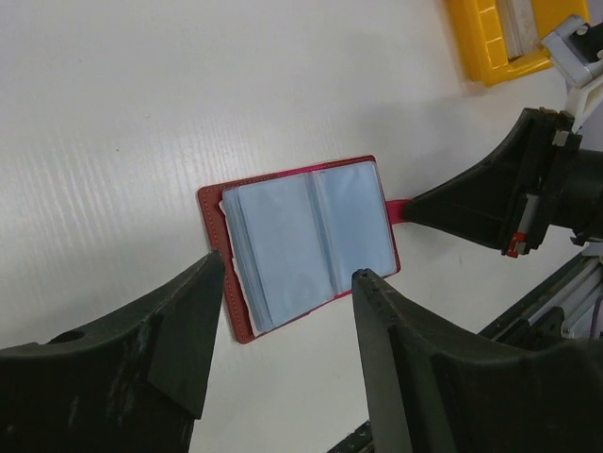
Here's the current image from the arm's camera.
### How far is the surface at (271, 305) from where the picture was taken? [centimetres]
It's about 24.1 centimetres away.

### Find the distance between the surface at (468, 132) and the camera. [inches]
I'd say 16.4 inches.

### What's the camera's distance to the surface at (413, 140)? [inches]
Depth: 14.0 inches.

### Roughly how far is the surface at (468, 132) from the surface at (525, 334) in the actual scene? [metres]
That's roughly 0.264 metres.

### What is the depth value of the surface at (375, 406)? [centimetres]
The camera is 11.4 centimetres from the surface at (375, 406).

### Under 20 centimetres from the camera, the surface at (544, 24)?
no

